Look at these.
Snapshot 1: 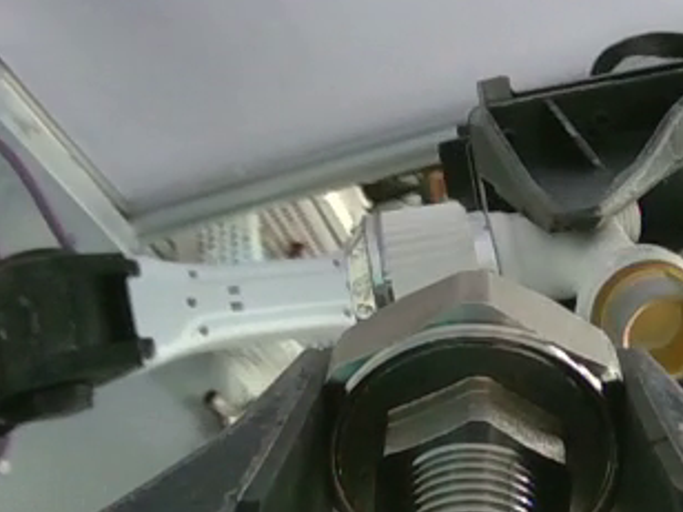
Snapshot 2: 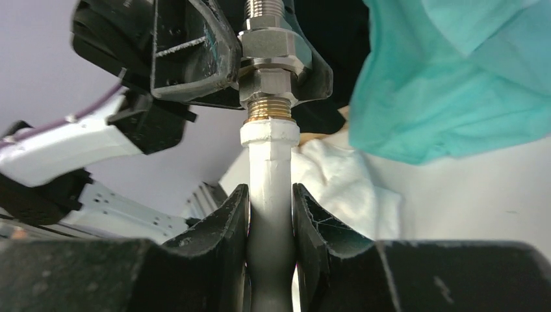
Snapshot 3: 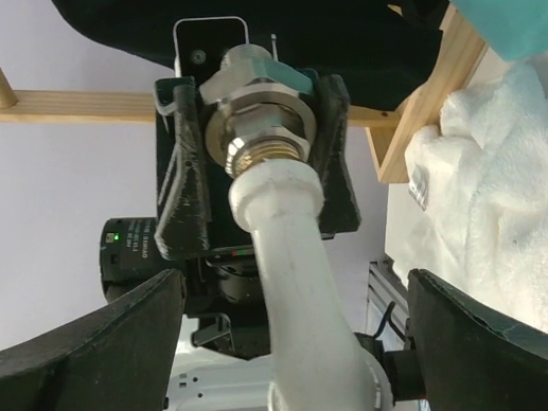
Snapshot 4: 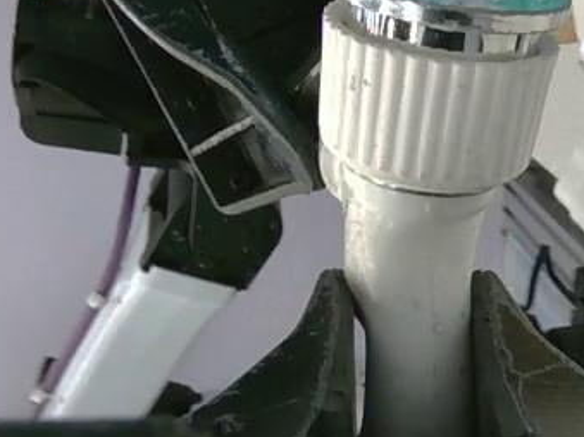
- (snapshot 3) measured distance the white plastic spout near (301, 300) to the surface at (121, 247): 8 inches.
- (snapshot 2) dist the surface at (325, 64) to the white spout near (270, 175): 2 inches.
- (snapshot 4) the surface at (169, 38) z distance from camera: 9 inches.
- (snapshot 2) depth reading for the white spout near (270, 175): 5 inches.
